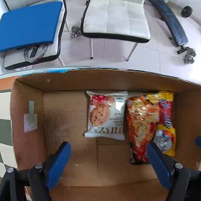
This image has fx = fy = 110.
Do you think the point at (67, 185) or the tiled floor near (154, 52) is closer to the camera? the point at (67, 185)
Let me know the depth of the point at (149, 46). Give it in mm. 1101 mm
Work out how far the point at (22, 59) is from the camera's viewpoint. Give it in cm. 54.0 cm
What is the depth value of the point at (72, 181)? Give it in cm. 22.4 cm
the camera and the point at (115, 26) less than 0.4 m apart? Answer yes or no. no
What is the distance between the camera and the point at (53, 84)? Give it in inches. 6.9 in
